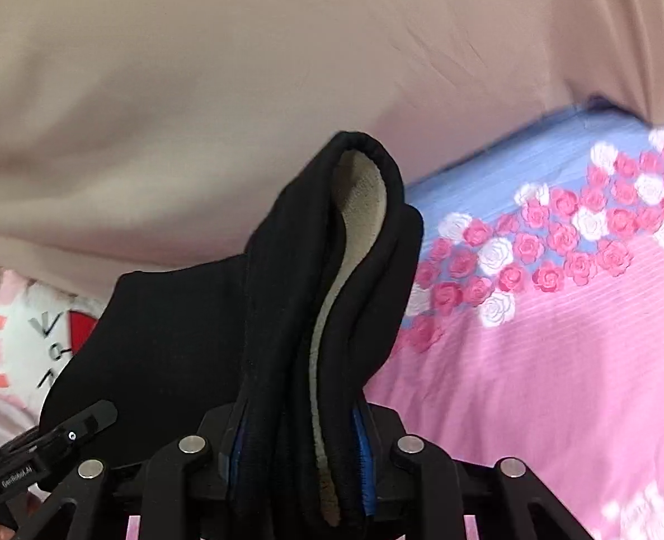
camera-to-pixel column 225, row 439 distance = 8 cm
pixel column 301, row 531 distance to camera = 7 cm
pixel column 534, row 116 depth value = 28 cm
